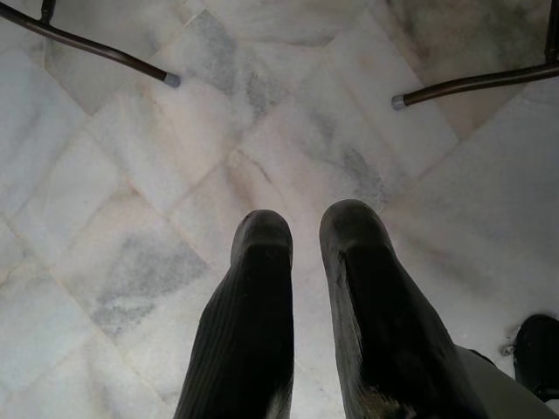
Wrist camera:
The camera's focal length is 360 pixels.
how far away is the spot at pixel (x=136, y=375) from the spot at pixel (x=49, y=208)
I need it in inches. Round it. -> 16 in
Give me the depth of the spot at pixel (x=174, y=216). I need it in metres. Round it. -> 0.72 m
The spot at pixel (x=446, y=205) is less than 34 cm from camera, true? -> No
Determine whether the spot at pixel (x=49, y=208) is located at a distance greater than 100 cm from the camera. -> No
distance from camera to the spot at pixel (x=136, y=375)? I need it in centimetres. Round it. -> 71 cm
